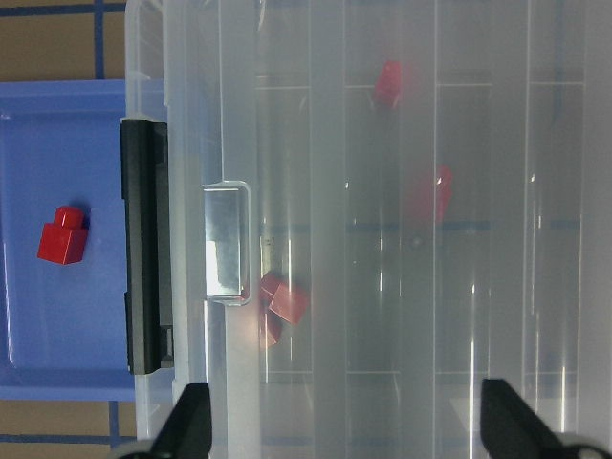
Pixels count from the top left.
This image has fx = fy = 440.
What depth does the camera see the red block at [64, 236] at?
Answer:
450 millimeters.
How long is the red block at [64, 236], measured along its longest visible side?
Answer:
59 millimeters.
